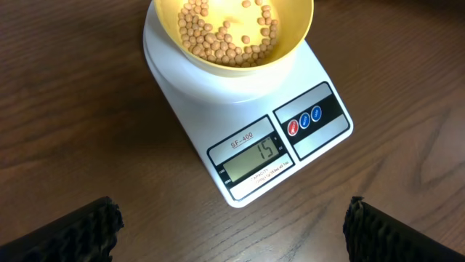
Depth estimate for the white digital scale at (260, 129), please. 222 mm.
How far must the end effector travel sideways and vertically to aim directly at the pale yellow bowl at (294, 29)? Right by 50 mm / up by 62 mm.
What is the forward (approach-axis) distance from the jaw tips to the display? 116 mm.
Can you confirm the display lies to the right of the end effector? Yep.
